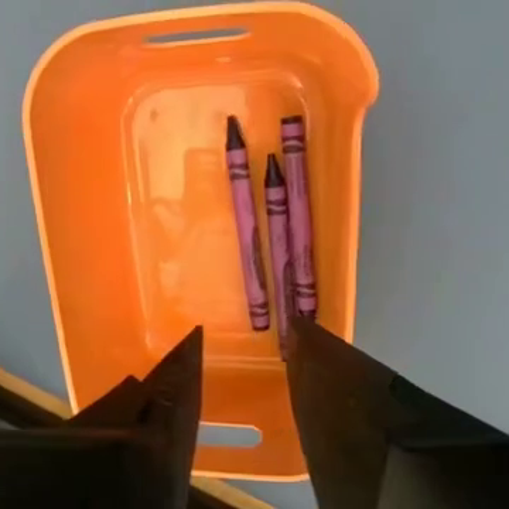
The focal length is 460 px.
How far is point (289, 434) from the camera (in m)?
0.182
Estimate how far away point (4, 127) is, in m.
0.207
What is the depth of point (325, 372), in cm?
7.7
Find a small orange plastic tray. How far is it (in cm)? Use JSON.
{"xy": [88, 255], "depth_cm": 17.6}
